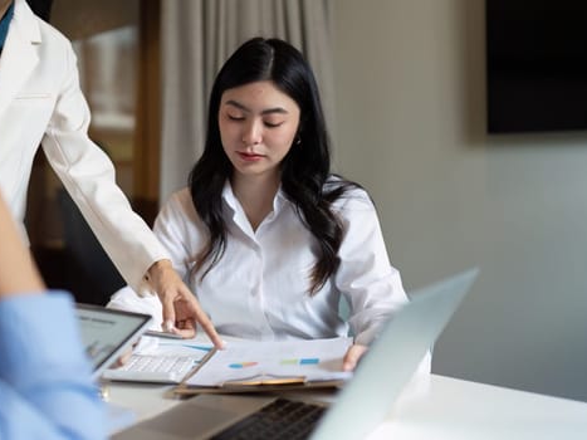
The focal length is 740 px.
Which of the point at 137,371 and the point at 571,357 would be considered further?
the point at 571,357

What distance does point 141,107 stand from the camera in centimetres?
276

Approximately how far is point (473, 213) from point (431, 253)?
20 centimetres

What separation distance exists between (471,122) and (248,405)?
1.71 metres

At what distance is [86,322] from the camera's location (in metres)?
0.88

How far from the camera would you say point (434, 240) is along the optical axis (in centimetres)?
250

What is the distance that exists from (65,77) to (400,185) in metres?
1.41

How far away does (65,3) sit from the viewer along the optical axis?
8.36ft

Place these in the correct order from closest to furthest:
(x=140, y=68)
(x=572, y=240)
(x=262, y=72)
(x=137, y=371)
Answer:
(x=137, y=371), (x=262, y=72), (x=572, y=240), (x=140, y=68)

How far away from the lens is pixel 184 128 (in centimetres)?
261

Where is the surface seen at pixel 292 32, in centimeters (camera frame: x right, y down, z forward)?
(0, -66, 262)

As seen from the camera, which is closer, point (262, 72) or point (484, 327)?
point (262, 72)

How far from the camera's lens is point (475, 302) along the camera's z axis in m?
2.41

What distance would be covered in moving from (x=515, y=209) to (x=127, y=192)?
53.9 inches

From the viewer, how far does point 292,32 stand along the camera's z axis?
8.60 ft

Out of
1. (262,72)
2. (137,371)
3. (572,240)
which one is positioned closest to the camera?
(137,371)

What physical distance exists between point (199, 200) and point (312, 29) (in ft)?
3.89

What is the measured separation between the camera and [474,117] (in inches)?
94.3

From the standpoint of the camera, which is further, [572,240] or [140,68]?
[140,68]

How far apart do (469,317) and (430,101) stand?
0.72 meters

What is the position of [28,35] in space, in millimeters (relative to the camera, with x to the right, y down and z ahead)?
(-488, -339, 1358)

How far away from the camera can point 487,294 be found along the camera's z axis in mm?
2392

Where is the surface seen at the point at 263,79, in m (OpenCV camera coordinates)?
(-0.06, -0.28, 1.50)
